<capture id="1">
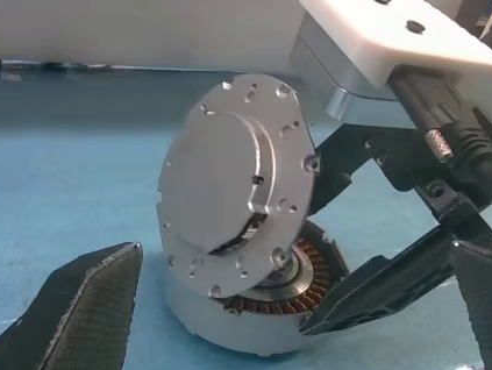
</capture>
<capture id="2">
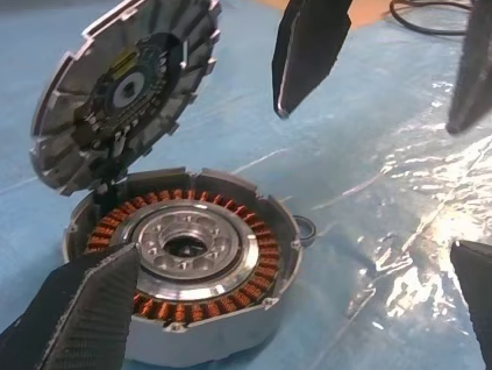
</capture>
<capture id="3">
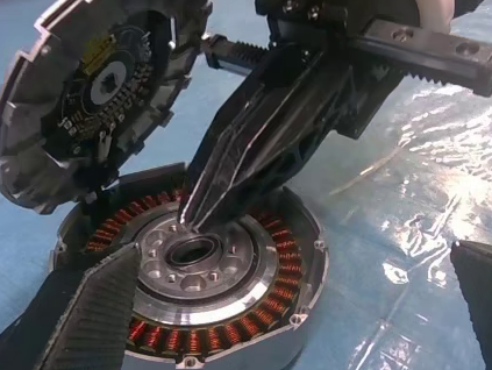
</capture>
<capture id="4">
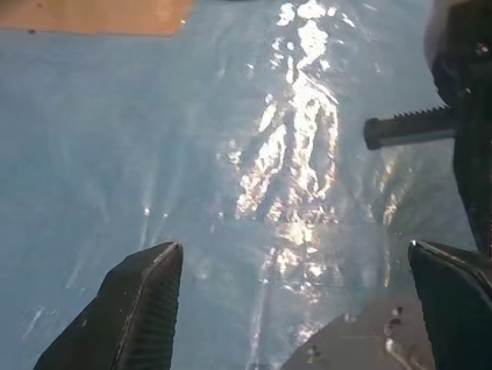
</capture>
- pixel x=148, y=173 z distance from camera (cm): 28.7
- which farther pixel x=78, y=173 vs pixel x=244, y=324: pixel x=78, y=173
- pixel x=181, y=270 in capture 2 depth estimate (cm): 17.0
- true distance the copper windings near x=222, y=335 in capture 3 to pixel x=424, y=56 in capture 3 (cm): 10.2
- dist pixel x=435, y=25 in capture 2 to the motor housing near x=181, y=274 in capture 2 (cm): 61.1
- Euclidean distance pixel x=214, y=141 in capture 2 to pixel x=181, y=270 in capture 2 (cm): 15.2
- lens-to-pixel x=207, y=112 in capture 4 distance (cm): 34.0
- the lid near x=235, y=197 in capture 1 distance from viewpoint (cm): 17.3
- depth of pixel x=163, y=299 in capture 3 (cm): 14.3
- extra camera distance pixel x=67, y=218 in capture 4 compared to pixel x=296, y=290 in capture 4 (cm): 4.1
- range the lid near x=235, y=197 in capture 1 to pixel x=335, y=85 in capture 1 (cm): 5.6
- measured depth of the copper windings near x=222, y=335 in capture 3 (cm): 13.6
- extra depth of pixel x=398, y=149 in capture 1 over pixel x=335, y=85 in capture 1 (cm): 2.8
